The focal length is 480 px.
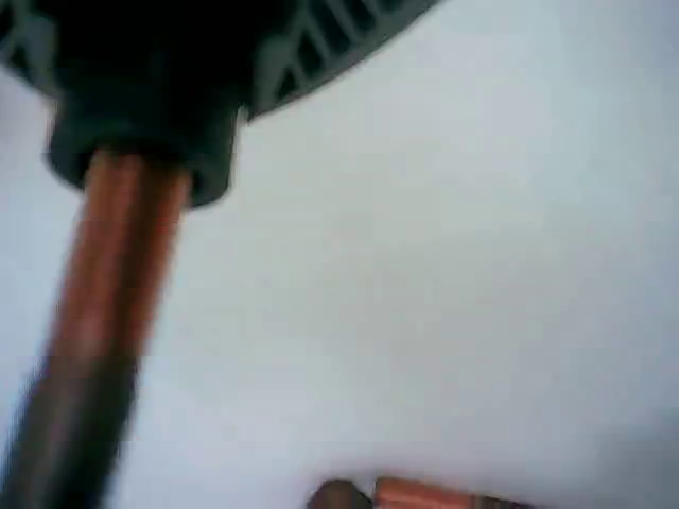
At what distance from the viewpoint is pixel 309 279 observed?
27.6 centimetres

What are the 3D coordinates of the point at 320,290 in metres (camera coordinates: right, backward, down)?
(-0.007, -0.274, 0.025)

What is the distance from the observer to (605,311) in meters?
0.26

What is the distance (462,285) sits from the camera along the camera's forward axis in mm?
269

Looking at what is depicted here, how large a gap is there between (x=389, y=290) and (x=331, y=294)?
0.109 ft

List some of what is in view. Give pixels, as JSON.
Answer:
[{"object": "black sleeve", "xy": [138, 133]}, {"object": "copper shaft", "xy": [106, 319]}]

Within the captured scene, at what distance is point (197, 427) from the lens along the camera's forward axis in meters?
0.22

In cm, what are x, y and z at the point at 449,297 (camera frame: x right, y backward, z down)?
(6.5, -26.8, 2.8)

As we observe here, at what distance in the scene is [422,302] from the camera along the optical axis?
0.882 feet

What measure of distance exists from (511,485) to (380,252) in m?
0.13

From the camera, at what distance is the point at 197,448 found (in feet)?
0.71

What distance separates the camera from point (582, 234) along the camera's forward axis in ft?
0.88

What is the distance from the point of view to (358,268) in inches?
10.81

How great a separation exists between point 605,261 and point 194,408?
228mm

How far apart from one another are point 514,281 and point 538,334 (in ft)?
0.10
